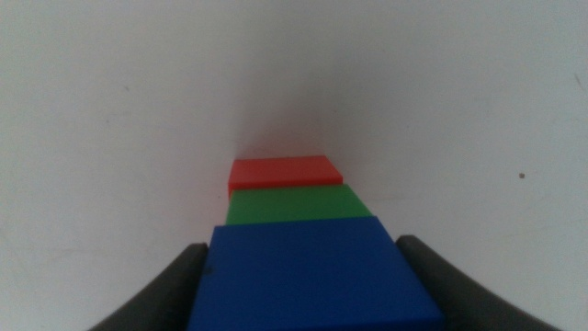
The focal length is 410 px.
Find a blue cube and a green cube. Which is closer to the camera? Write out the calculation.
Blue cube: at (315, 275), depth ≈ 10.9 cm
Green cube: at (329, 201), depth ≈ 17.7 cm
Compare the depths: 10.9 < 17.7
Closer: blue cube
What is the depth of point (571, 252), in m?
0.25
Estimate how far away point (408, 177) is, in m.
0.23
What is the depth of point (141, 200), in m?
0.21
